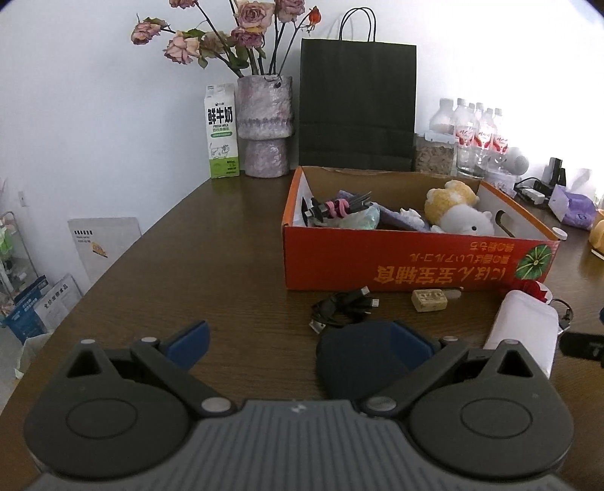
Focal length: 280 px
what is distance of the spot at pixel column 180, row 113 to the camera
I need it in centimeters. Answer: 67.8 cm.
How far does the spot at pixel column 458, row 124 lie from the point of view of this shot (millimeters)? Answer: 585 mm.
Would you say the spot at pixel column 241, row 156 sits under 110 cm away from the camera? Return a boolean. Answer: True
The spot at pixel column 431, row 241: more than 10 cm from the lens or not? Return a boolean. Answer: True
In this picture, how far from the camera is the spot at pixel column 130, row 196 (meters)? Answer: 0.825 m.
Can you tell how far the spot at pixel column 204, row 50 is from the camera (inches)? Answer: 17.9 in.
